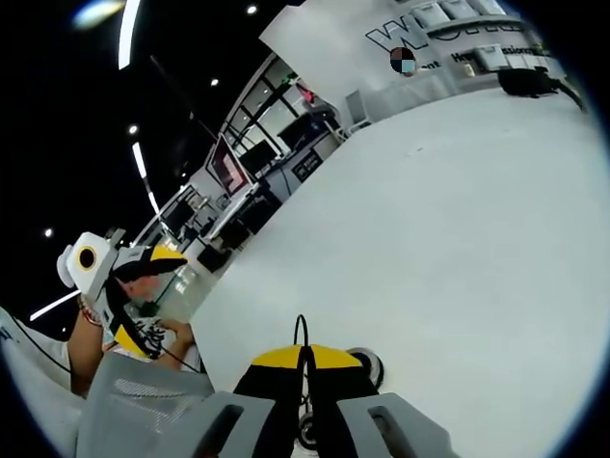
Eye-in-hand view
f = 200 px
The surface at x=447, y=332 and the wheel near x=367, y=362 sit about 2.8 in from each other.
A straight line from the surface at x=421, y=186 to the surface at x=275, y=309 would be 11.9 in long.
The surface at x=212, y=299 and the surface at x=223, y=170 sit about 22.3 in from each other.
